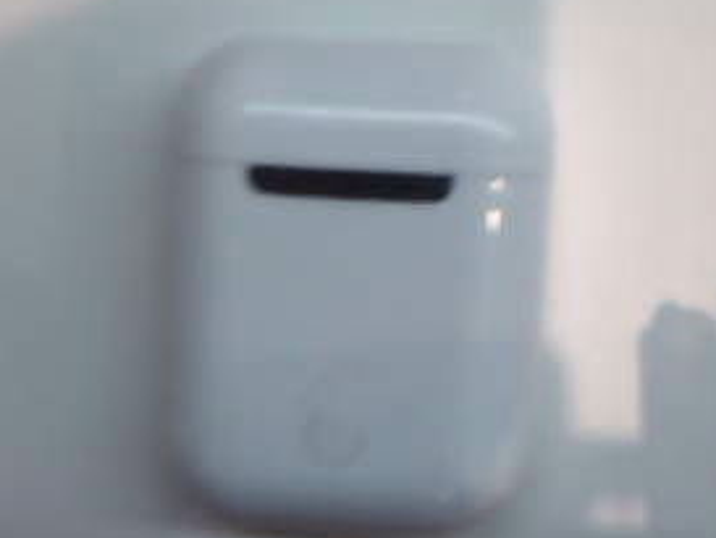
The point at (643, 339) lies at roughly 0.147 metres from the camera.
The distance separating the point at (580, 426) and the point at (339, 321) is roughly 0.039 metres.
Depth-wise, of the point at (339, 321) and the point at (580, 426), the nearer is the point at (339, 321).
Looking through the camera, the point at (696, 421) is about 0.148 metres away.
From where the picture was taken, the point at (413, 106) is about 0.125 metres away.
